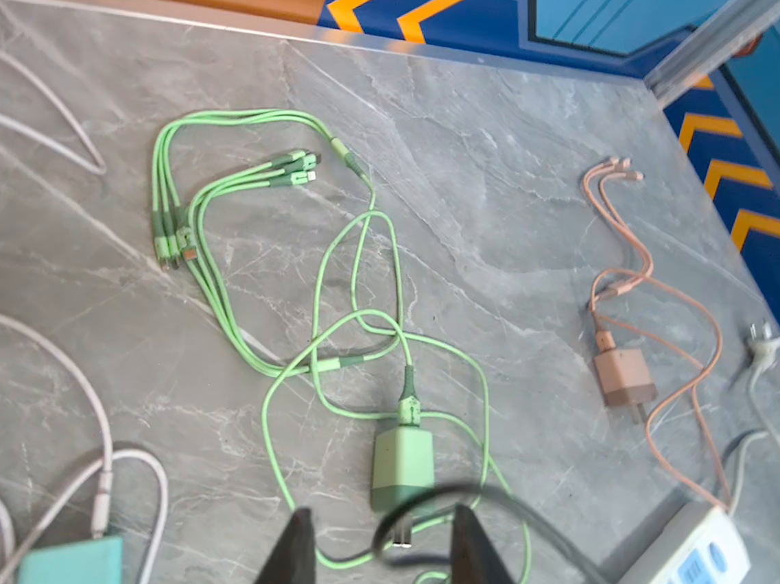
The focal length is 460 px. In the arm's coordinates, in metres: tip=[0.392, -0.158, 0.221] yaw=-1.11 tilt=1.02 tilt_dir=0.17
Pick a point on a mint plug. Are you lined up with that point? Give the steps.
Mint plug: at (400, 462)
Spot straight below the gripper: (231, 532)
Error right in the image ≈ 0.086 m
Error up in the image ≈ 0.034 m
Image right, in the arm's axes = (cos(yaw), sin(yaw)) = (cos(-1.11), sin(-1.11)) = (0.445, -0.896)
Image up, in the arm's axes = (-sin(yaw), cos(yaw)) = (0.896, 0.445)
Move = error right × image right + error up × image up = 0.086 × (0.445, -0.896) + 0.034 × (0.896, 0.445) = (0.069, -0.062) m
Goal = tip + move = (0.392, -0.158) + (0.069, -0.062) = (0.461, -0.220) m
Distance to move = √(0.069² + (-0.062)²) = 0.093 m
Lined up (within 0.02 m)? 0.093 ≥ 0.02, so no
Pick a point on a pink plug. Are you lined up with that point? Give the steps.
Pink plug: at (626, 373)
Spot straight below the gripper: (231, 532)
Error right in the image ≈ 0.318 m
Error up in the image ≈ 0.116 m
Image right, in the arm's axes = (cos(yaw), sin(yaw)) = (cos(-1.11), sin(-1.11)) = (0.445, -0.896)
Image up, in the arm's axes = (-sin(yaw), cos(yaw)) = (0.896, 0.445)
Move = error right × image right + error up × image up = 0.318 × (0.445, -0.896) + 0.116 × (0.896, 0.445) = (0.245, -0.233) m
Goal = tip + move = (0.392, -0.158) + (0.245, -0.233) = (0.637, -0.391) m
Distance to move = √(0.245² + (-0.233)²) = 0.338 m
Lined up (within 0.02 m)? 0.338 ≥ 0.02, so no
